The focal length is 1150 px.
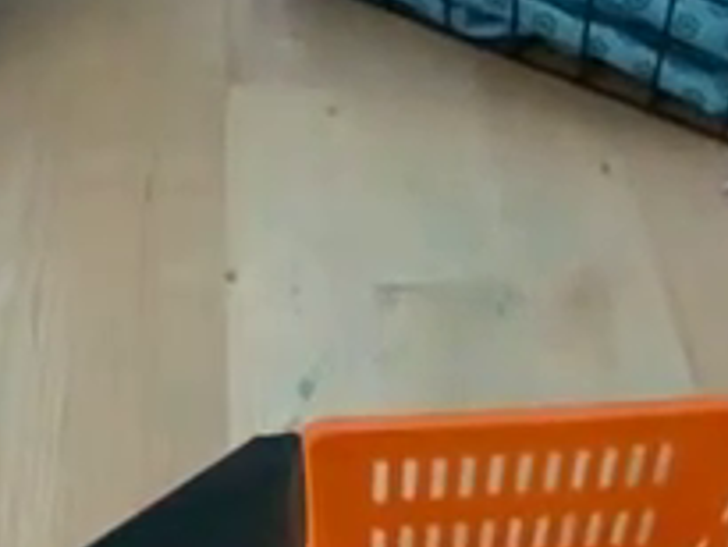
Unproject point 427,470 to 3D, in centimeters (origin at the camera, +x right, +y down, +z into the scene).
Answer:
(1.6, 4.7, 27.3)

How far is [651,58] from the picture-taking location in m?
0.407

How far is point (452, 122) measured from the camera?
41.9 cm

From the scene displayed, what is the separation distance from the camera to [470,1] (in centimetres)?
42.9

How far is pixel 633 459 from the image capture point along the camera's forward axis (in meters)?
0.278

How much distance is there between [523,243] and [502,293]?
2.3 centimetres

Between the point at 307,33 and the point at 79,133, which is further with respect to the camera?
the point at 307,33

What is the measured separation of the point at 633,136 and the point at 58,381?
21.9 centimetres

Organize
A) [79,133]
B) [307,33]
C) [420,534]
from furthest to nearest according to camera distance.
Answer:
[307,33]
[79,133]
[420,534]

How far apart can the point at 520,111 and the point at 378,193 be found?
69mm

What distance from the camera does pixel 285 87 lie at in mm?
429

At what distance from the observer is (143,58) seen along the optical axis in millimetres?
437

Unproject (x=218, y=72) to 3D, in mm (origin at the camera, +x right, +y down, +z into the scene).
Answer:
(-54, -75, 434)

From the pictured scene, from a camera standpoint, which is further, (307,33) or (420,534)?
(307,33)

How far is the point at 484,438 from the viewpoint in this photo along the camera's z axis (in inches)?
10.55

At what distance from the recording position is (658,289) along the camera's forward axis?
369mm

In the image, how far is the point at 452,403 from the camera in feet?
1.108

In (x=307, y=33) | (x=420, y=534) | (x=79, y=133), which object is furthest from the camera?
(x=307, y=33)

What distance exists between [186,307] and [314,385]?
5.0 cm

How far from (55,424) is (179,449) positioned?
0.120 ft

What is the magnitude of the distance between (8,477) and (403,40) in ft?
0.743

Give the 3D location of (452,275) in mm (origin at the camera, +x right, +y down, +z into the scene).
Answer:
(29, 1, 370)
